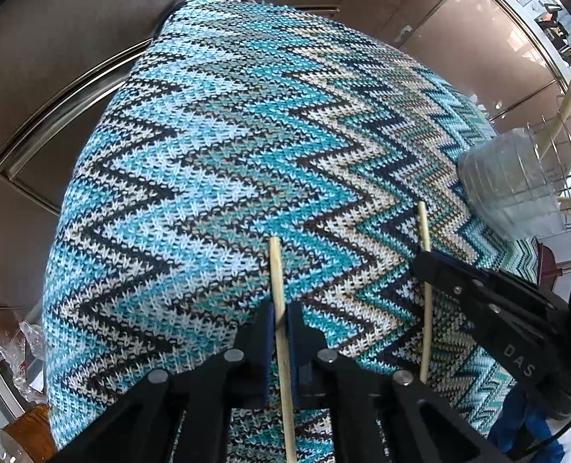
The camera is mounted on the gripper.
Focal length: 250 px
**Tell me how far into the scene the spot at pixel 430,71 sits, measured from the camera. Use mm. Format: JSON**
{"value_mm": 233}

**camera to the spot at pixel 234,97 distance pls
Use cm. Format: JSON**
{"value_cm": 14.1}

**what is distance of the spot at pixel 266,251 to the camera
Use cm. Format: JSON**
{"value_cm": 12.6}

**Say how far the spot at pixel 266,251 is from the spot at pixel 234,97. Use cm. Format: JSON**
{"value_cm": 10.2}

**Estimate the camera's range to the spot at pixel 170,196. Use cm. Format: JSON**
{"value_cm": 11.7}

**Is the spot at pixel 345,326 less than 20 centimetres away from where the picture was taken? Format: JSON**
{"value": true}

